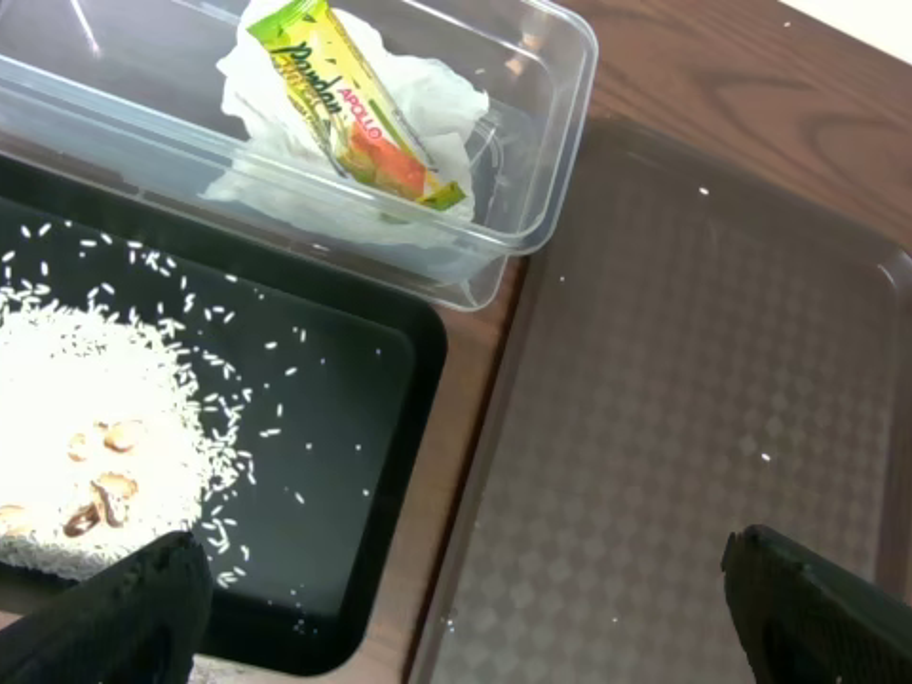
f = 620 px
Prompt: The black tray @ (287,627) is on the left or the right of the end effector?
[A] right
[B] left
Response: B

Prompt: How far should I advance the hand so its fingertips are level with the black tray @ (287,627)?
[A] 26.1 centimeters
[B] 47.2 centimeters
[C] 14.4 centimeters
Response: C

